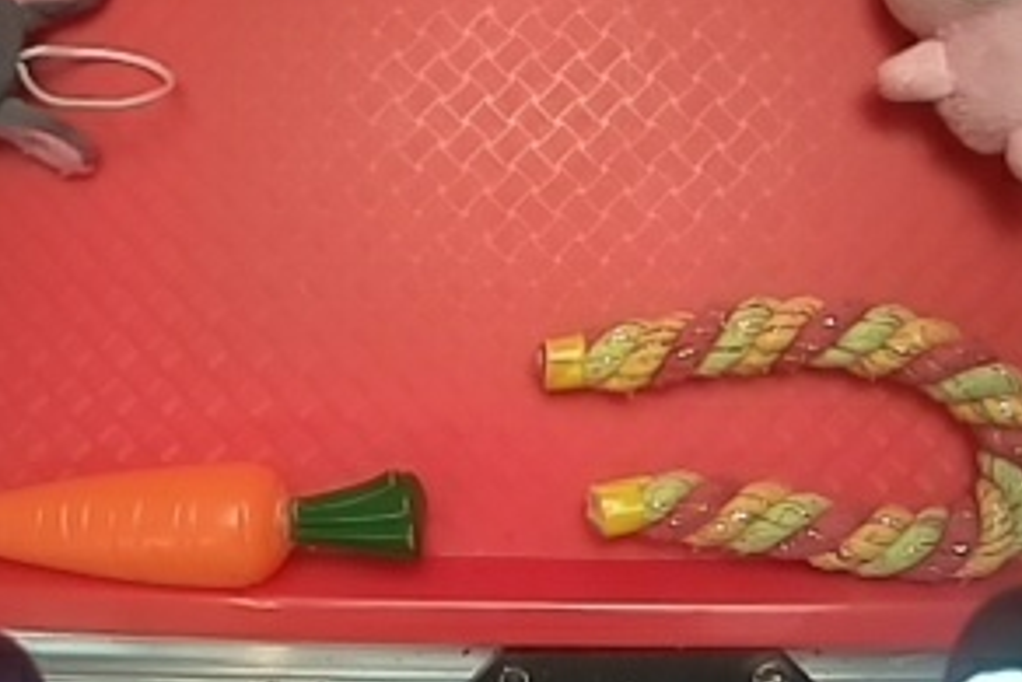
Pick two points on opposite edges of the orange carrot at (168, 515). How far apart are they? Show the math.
True size ≈ 2.9 cm
Endpoints: (168, 470), (168, 585)
Size in the image = 585 - 470 = 115 px
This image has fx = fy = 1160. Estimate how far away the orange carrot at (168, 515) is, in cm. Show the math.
Distance from the camera = focal length · true size / size in the image = 1160 · 2.9 / 115 = 29.3 cm
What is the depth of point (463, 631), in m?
0.284
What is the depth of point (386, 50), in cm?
31.3
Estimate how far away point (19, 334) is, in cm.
30.8
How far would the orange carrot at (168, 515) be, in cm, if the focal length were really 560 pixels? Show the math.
Distance from the camera = focal length · true size / size in the image = 560 · 2.9 / 115 = 14.1 cm
